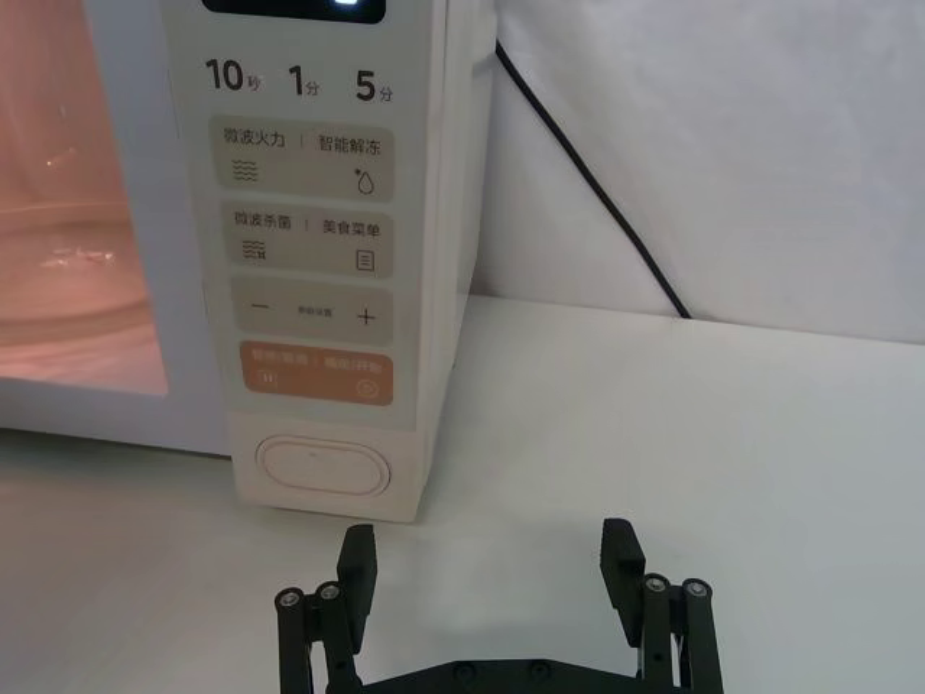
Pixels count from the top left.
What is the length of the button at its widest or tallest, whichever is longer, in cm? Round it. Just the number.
6
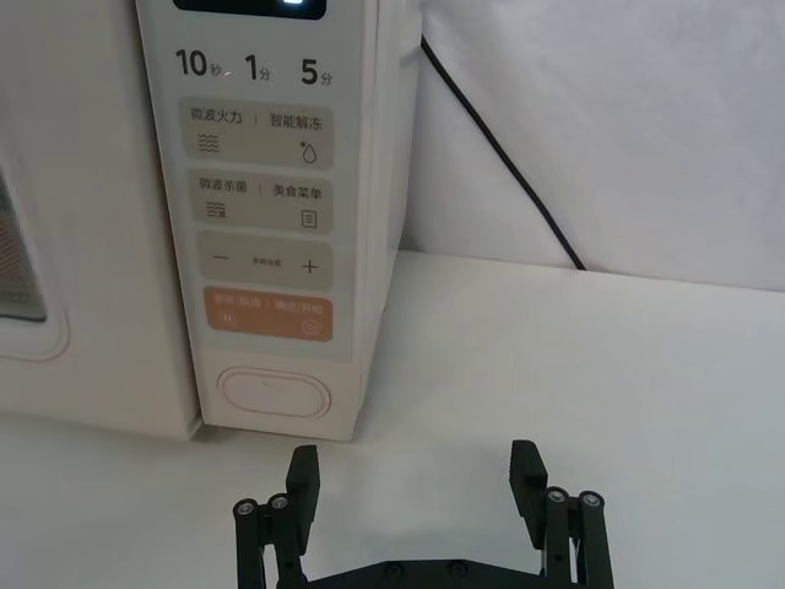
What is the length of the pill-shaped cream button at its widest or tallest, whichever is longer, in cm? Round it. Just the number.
6
